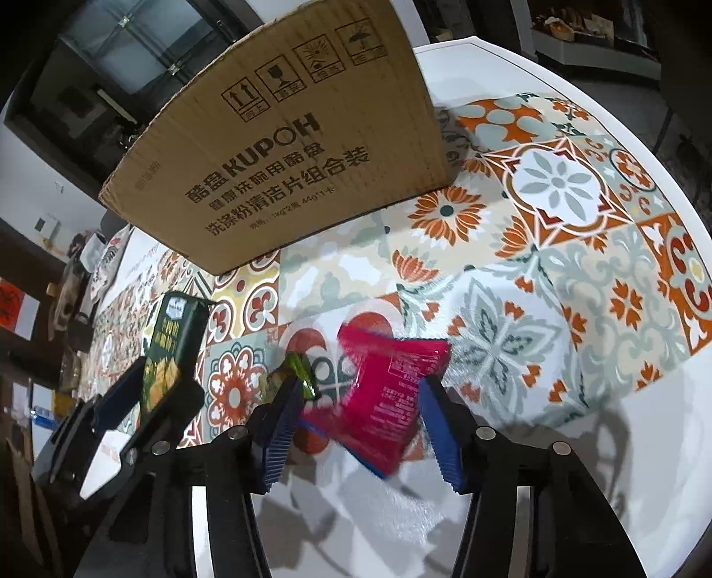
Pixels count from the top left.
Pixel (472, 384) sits 13 centimetres from the camera.
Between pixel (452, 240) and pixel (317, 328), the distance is 11 centimetres.
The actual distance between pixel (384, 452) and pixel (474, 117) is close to 28 centimetres.
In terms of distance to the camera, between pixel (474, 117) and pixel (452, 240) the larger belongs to pixel (474, 117).
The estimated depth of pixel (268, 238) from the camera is 21 centimetres.
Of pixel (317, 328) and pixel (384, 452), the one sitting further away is pixel (317, 328).
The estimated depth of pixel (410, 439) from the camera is 13 centimetres.
